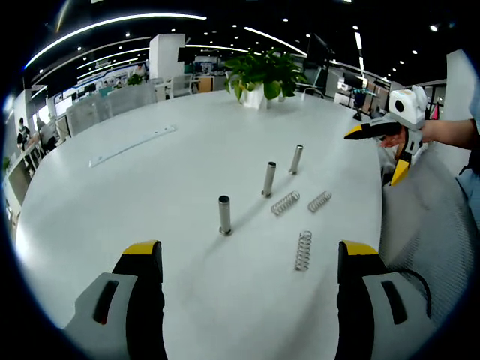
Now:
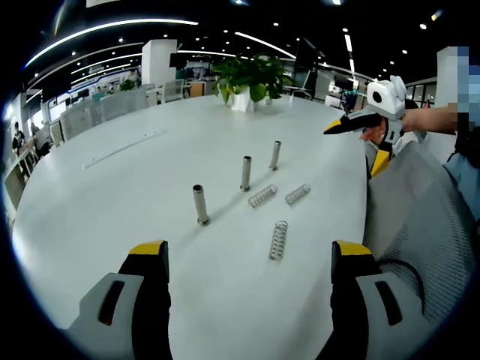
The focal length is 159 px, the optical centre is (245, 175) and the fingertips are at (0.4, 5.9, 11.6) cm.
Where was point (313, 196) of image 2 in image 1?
[333, 203]
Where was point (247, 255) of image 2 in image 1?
[273, 266]
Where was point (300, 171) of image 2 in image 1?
[319, 176]
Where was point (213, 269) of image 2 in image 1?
[239, 281]
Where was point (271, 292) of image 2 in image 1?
[297, 304]
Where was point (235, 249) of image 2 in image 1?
[260, 260]
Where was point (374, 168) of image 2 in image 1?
[394, 178]
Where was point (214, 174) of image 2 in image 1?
[232, 178]
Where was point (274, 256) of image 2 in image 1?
[300, 268]
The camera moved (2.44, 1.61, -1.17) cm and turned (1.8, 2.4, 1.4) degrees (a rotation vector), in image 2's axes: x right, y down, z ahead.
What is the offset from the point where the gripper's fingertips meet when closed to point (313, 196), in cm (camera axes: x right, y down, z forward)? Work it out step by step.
Same point in image 1: (333, 203)
Lens distortion: too large to triangulate
Estimated depth ~ 25.6 cm
Right of the camera ~ 11.6 cm
Down from the camera ~ 3.5 cm
Offset = (right, down, depth) - fingertips = (11.6, 3.5, 25.6) - (0.4, 5.9, 11.6) = (11.2, -2.4, 14.0) cm
Would the fingertips close on that exact spot? no
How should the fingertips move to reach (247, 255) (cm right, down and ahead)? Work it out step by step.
Same point in image 1: (273, 266)
Lens distortion: too large to triangulate
Estimated depth ~ 16.5 cm
Right of the camera ~ 0.2 cm
Down from the camera ~ 9.1 cm
Offset = (right, down, depth) - fingertips = (0.2, 9.1, 16.5) - (0.4, 5.9, 11.6) = (-0.2, 3.2, 4.9) cm
Would the fingertips close on that exact spot? no
